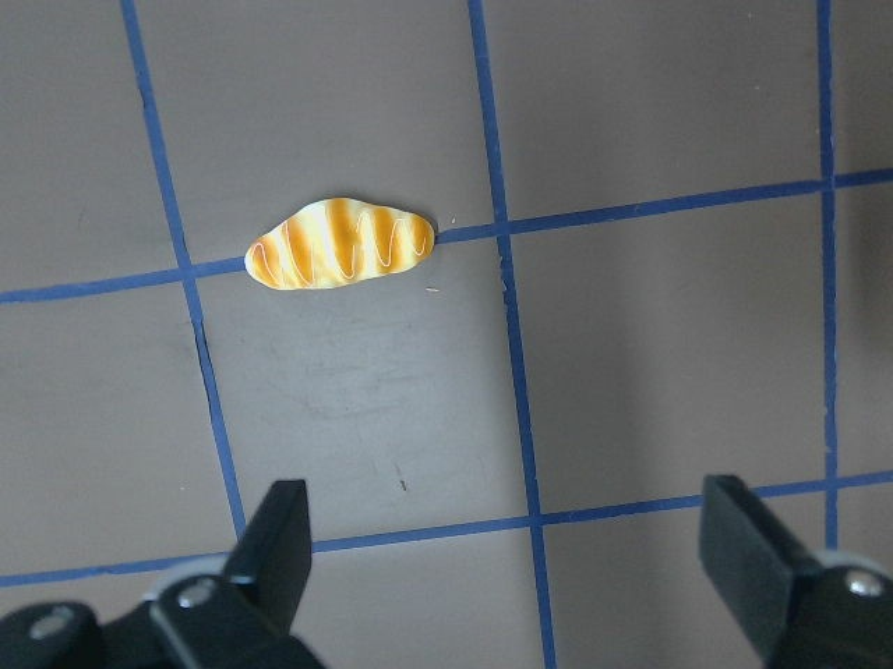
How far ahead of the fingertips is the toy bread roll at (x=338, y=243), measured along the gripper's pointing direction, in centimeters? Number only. 30.6
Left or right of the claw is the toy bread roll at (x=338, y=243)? left
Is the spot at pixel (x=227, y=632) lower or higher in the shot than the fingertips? lower
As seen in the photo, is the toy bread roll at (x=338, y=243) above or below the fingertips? above
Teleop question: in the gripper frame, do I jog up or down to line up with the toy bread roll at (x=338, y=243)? up
